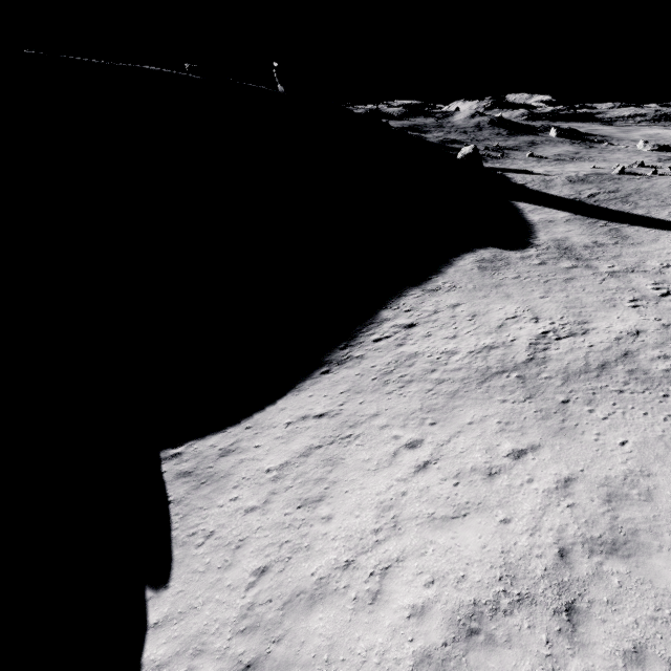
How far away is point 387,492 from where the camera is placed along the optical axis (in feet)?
35.2

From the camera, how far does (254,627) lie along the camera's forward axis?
26.0ft

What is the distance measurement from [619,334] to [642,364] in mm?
2630

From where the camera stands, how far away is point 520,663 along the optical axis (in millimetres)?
6859

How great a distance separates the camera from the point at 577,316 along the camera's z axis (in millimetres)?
18750

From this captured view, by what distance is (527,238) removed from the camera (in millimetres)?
32500

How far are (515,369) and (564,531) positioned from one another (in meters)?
7.58

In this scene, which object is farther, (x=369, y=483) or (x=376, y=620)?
(x=369, y=483)

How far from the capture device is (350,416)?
1402cm

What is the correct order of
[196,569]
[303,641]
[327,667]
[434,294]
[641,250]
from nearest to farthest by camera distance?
1. [327,667]
2. [303,641]
3. [196,569]
4. [434,294]
5. [641,250]

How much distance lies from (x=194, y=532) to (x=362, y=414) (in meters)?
7.16

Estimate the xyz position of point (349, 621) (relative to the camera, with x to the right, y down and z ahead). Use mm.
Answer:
(331, 6686, 7852)

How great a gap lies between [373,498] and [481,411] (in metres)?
5.76

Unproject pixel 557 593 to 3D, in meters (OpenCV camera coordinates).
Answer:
(5.16, 6.02, 7.81)

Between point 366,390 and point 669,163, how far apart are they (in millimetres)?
93012

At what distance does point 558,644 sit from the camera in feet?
23.1

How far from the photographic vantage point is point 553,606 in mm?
7609

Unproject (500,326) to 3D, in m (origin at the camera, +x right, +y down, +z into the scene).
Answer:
(9.16, -0.49, 18.61)

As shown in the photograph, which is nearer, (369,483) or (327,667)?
(327,667)

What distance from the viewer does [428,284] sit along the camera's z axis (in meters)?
24.1

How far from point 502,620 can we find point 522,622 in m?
0.41

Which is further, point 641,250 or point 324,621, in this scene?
point 641,250

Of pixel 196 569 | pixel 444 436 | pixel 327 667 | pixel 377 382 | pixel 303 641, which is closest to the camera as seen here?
pixel 327 667
